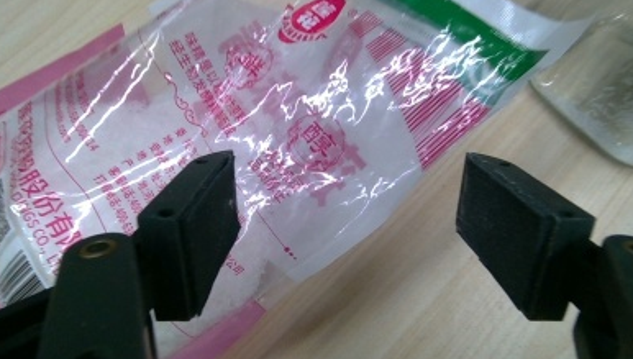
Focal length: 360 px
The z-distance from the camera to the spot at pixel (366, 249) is 14.6 cm.
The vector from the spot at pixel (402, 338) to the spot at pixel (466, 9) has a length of 12.0 cm.
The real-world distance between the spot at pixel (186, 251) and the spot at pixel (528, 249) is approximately 7.0 cm.
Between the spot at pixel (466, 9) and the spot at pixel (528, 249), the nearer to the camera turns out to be the spot at pixel (528, 249).
